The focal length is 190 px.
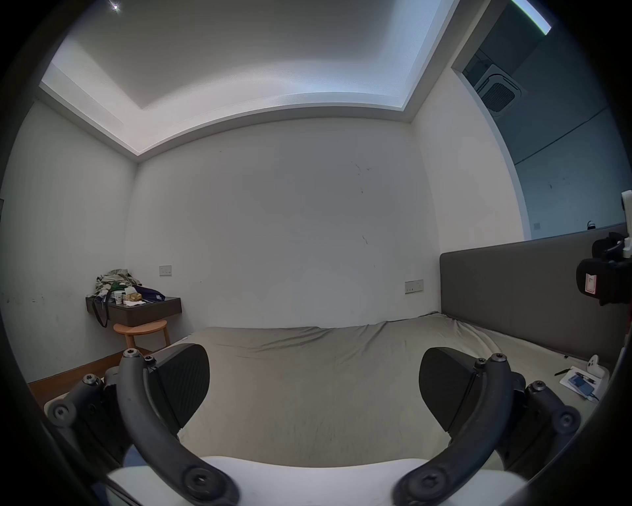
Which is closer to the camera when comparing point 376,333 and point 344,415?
point 344,415

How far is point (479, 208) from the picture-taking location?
35.01 inches

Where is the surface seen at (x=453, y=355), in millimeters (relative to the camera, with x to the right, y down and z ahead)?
(62, 46, 62)

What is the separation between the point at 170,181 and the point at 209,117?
77.2 cm

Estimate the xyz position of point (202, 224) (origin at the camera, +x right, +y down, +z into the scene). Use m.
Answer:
(-0.975, -0.258, 1.407)

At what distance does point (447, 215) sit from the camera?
1.243 metres

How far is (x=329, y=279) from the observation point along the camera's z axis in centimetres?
137.3

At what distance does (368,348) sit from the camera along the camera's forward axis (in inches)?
36.41

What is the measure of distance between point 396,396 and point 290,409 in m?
0.363

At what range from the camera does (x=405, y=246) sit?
1.384 meters

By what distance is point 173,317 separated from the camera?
1.348 metres

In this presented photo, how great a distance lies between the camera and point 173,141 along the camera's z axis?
1366mm

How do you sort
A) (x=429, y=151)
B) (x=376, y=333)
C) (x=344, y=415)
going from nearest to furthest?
(x=344, y=415), (x=376, y=333), (x=429, y=151)

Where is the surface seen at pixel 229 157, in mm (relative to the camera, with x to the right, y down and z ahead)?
(-793, -887, 1451)

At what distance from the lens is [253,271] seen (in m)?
1.379

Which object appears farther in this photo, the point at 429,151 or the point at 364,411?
the point at 429,151

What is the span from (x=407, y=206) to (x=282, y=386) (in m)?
1.505

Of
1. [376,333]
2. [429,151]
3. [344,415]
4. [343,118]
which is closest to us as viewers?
[344,415]

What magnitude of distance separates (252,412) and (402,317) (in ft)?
4.160

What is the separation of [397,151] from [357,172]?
1.583ft

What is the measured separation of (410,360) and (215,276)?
1453 millimetres

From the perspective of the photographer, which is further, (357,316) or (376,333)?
(357,316)

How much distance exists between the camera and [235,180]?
143.5cm
